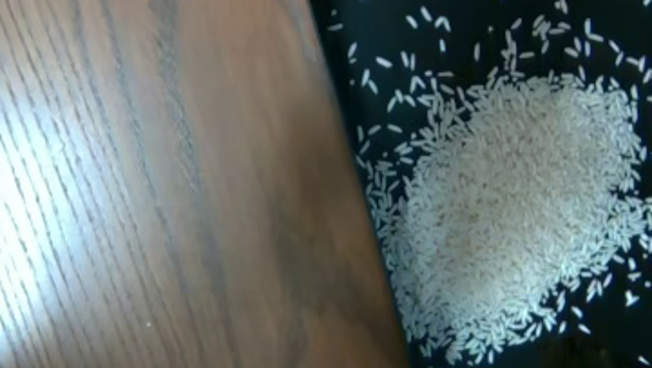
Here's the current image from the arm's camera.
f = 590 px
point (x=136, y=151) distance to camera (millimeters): 240
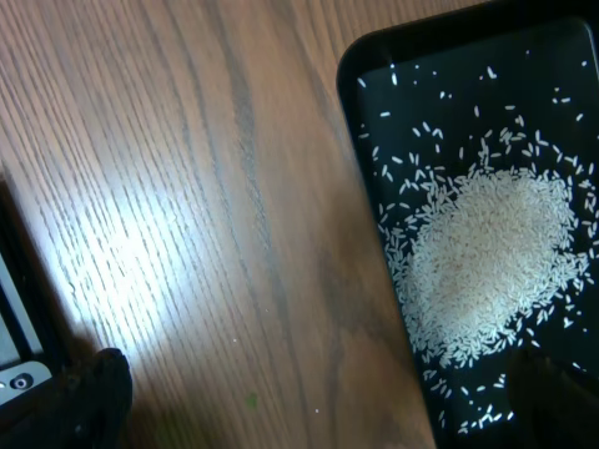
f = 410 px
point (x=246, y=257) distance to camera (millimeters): 250
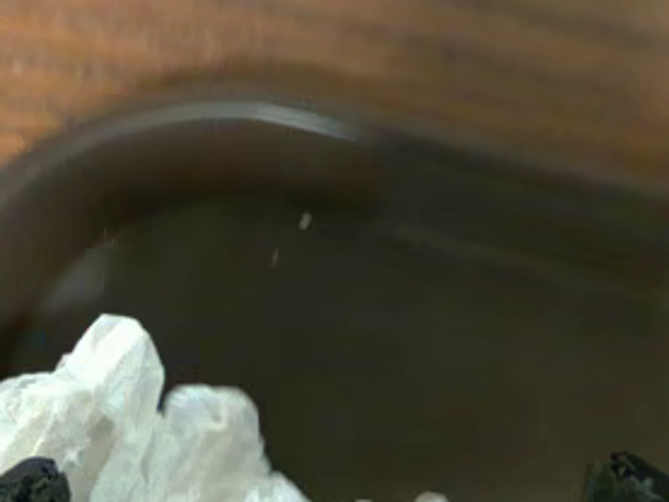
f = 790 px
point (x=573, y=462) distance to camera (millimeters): 130
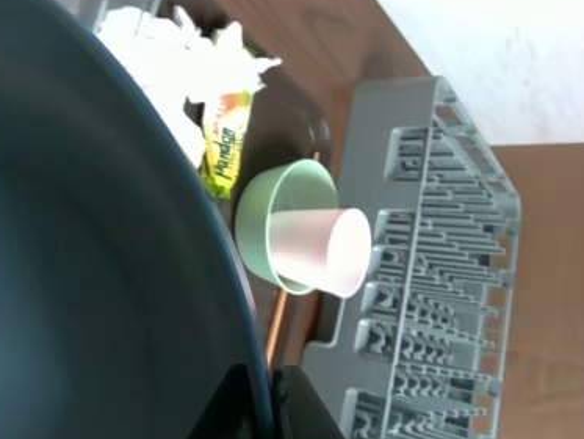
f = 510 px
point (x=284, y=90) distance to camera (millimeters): 497
